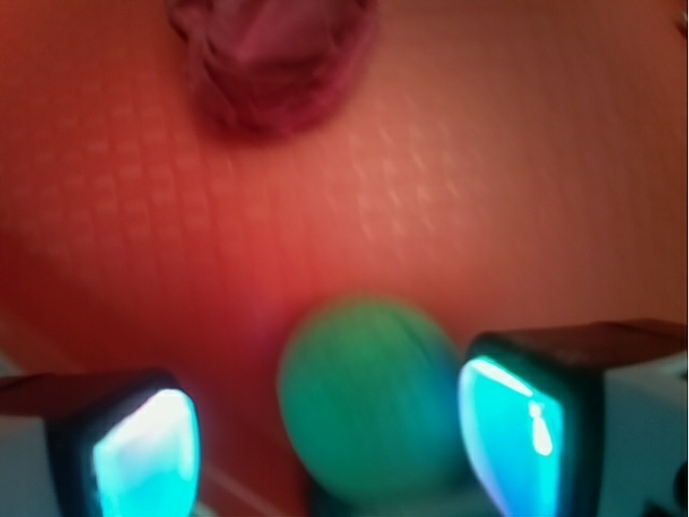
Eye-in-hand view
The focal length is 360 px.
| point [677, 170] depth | 10.3 cm |
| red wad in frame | yes |
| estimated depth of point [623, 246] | 10.2 cm |
